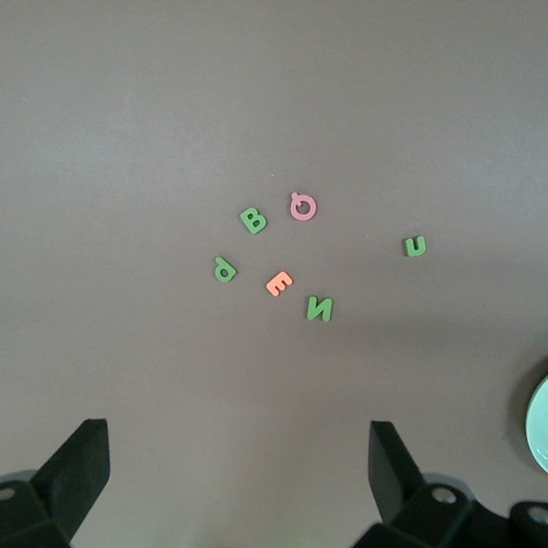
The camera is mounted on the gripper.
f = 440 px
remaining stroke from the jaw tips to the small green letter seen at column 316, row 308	43.1 centimeters
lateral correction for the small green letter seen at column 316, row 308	right
